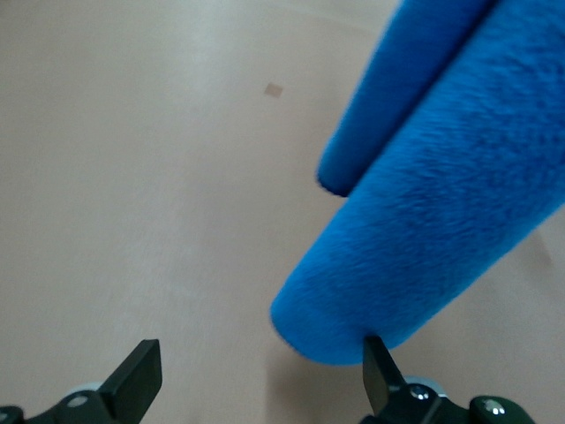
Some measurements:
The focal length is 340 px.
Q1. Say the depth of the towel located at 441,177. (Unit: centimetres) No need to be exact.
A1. The depth is 12 centimetres.

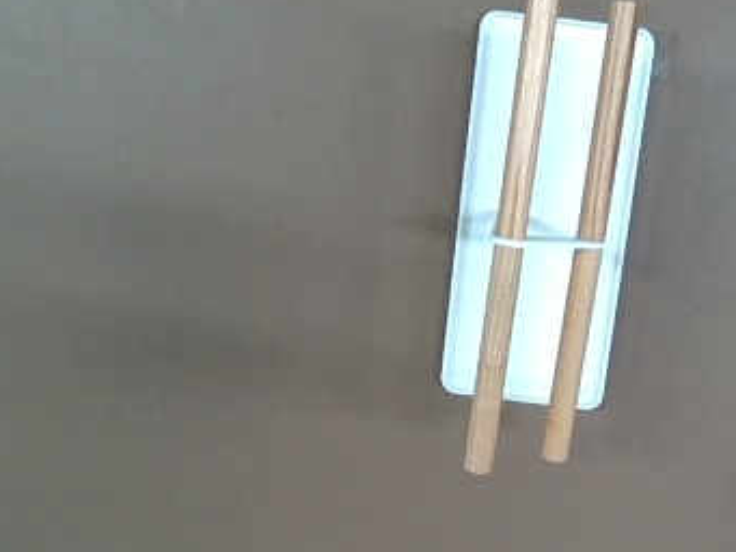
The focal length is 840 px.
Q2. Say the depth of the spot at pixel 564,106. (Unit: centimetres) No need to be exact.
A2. The depth is 50 centimetres.

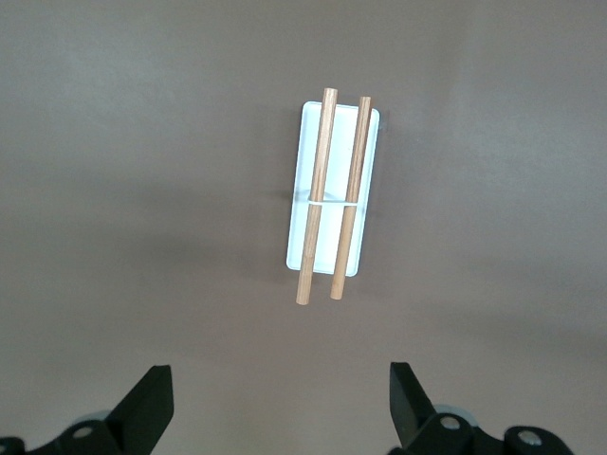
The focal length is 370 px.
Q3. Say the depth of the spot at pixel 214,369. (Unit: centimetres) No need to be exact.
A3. The depth is 59 centimetres.

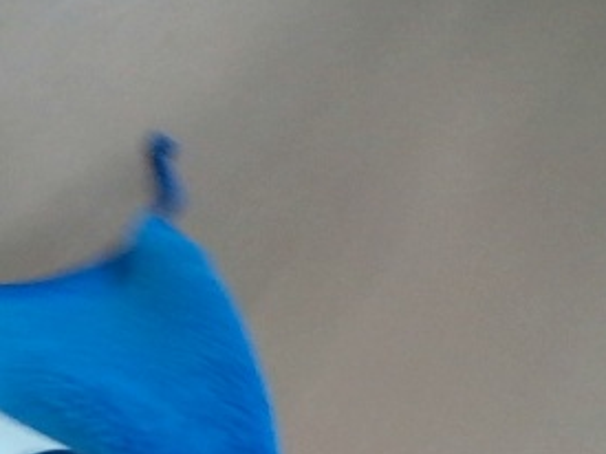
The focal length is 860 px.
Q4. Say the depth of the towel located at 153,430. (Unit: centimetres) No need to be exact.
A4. The depth is 13 centimetres.

